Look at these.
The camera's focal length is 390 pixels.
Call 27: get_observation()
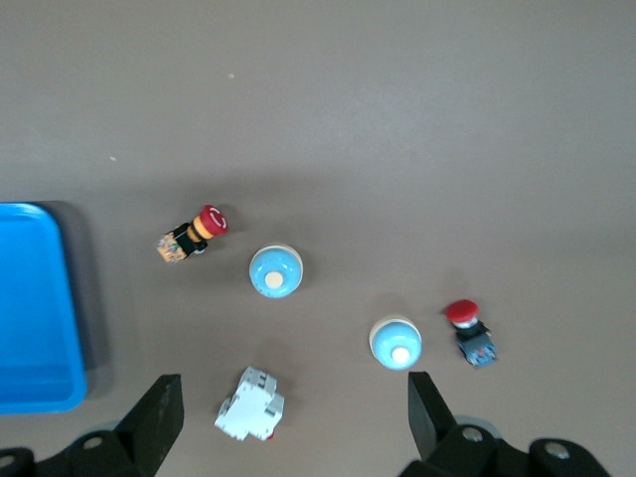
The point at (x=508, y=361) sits 498 millimeters from the camera.
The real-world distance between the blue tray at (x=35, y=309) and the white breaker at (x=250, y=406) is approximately 298 millimeters.
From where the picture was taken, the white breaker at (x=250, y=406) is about 475 millimeters away.
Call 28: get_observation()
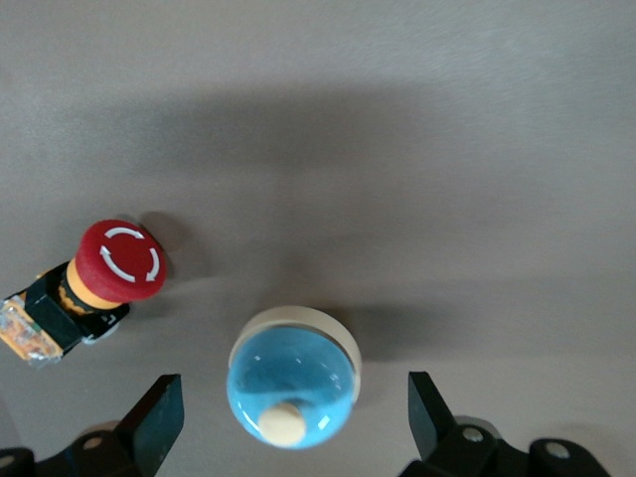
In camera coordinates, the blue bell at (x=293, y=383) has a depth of 159 millimeters.
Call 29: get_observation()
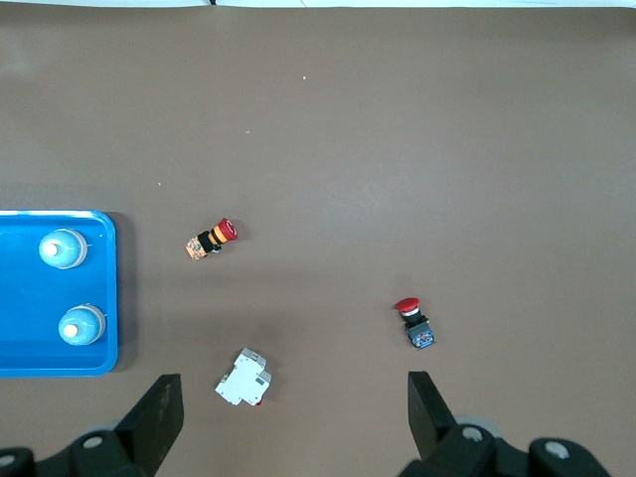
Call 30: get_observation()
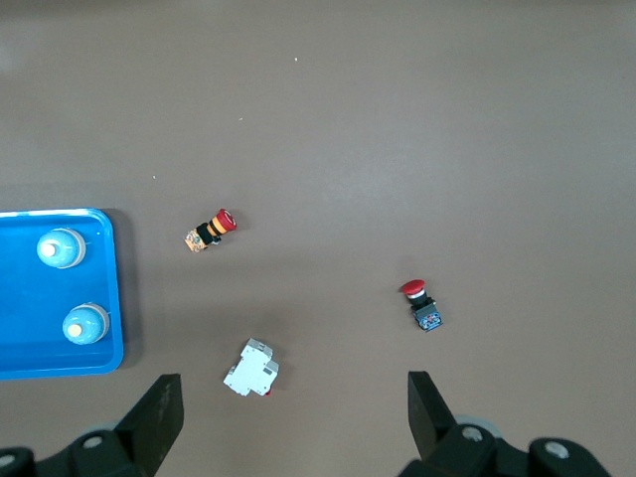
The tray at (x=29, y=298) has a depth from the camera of 627 millimeters.
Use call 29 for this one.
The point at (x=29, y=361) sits 625 millimeters from the camera.
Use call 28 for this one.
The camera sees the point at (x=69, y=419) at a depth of 230 millimeters.
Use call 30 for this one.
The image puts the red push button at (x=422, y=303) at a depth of 611 millimeters.
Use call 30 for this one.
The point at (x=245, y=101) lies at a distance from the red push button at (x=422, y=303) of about 426 millimeters.
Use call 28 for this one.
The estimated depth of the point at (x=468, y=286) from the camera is 169 millimeters.
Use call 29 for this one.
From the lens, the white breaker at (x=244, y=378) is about 608 millimeters away.
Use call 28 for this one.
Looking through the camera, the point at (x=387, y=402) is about 197 millimeters away.
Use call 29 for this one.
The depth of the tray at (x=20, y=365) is 619 millimeters.
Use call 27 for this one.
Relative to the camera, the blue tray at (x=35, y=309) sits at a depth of 481 millimeters.
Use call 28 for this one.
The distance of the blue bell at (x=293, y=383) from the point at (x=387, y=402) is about 64 millimeters.
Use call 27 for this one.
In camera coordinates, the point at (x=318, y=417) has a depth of 518 millimeters.
